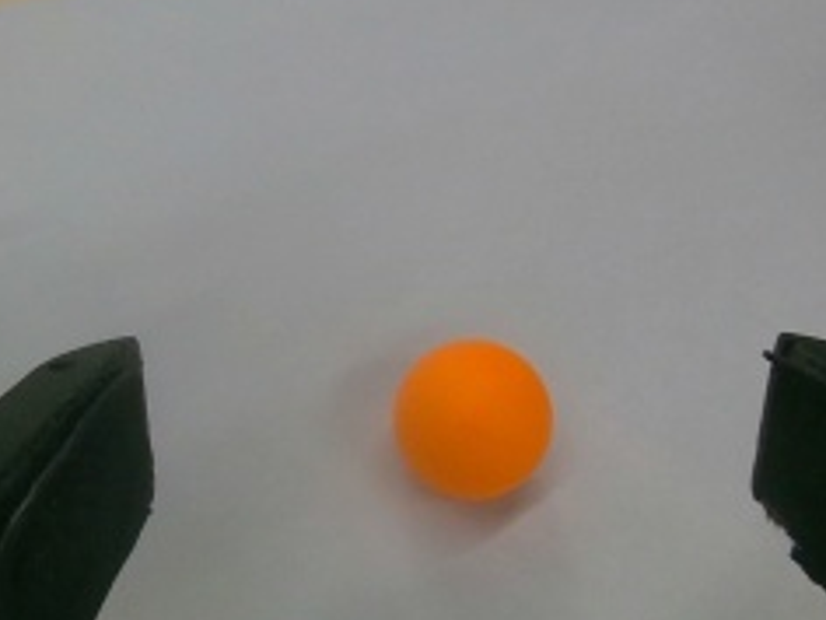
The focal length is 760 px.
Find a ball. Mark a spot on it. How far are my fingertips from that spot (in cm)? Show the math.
Where the fingertips would meet: pixel (443, 380), depth: about 11.4 cm
Ball: pixel (470, 418), depth: about 17.9 cm
Forward = object depth - fingertip depth = 17.9 - 11.4 = 6.5 cm
Right of the fingertips: about 1.2 cm
Down from the fingertips: about 1.3 cm
Straight-line distance = sqrt(forward^2 + right^2 + down^2) = sqrt(6.5^2 + 1.2^2 + 1.3^2) = 6.7 cm
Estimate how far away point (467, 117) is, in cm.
28.7
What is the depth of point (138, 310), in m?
0.224
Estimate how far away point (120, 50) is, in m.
0.286
